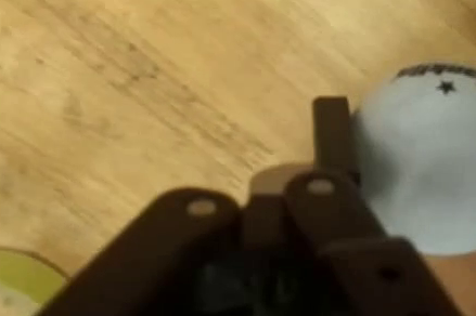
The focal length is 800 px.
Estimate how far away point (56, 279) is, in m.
0.318
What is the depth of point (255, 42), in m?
0.290
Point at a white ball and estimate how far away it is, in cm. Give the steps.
Position in the image: (448, 133)
Edges: (440, 63), (461, 253)
Size in the image = sqrt((461 - 440)^2 + (253 - 63)^2) = 191 px
Physical size ≈ 3.8 cm
Depth = focal length * physical size / size in the image = 800 * 3.8 / 191 = 15.9 cm
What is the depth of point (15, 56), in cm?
31.3
